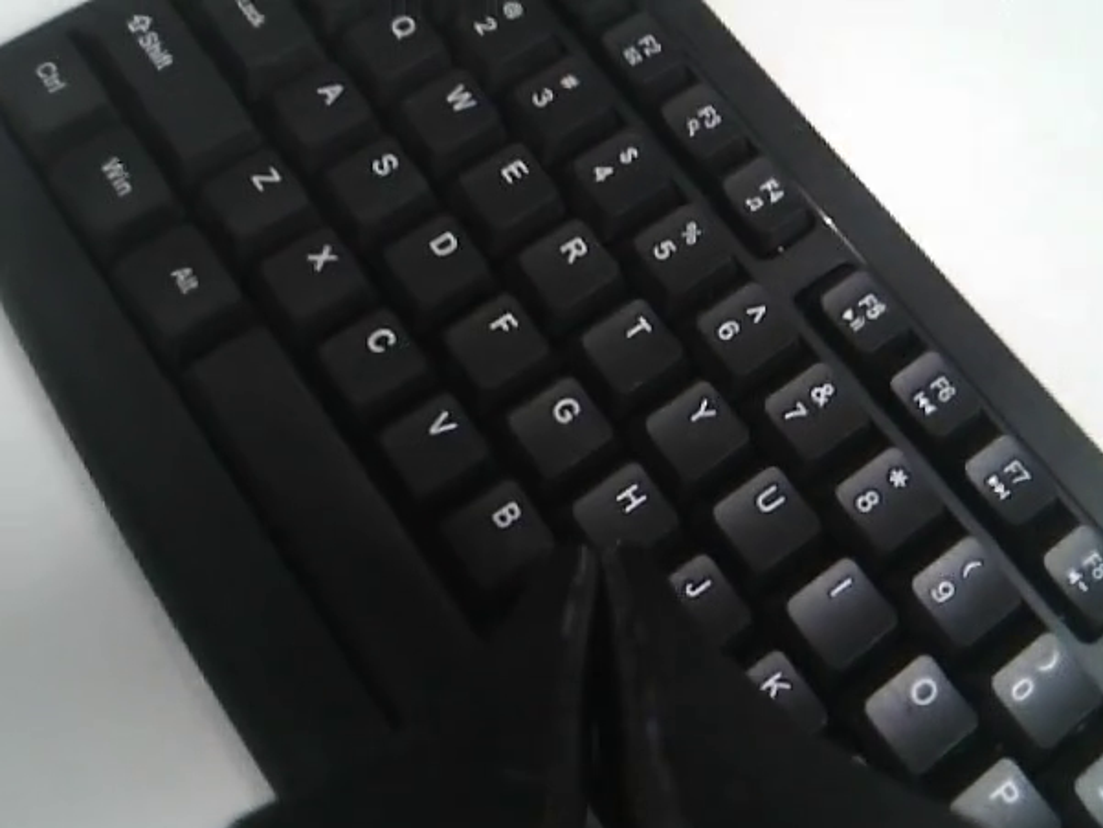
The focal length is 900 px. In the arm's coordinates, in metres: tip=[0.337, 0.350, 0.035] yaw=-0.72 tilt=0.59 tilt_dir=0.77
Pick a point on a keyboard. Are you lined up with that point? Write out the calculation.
Keyboard: at (397, 298)
Spot straight below the gripper: (583, 652)
Error right in the image ≈ -0.034 m
Error up in the image ≈ 0.060 m
Image right, in the arm's axes = (cos(yaw), sin(yaw)) = (cos(-0.72), sin(-0.72)) = (0.752, -0.659)
Image up, in the arm's axes = (-sin(yaw), cos(yaw)) = (0.659, 0.752)
Move = error right · image right + error up · image up = -0.034 · (0.752, -0.659) + 0.060 · (0.659, 0.752) = (0.014, 0.068) m
New position = tip + move = (0.337, 0.350) + (0.014, 0.068) = (0.351, 0.418) m
Distance to move = √(0.014² + 0.068²) = 0.069 m
Lined up (within 0.02 m)? 0.069 ≥ 0.02, so no
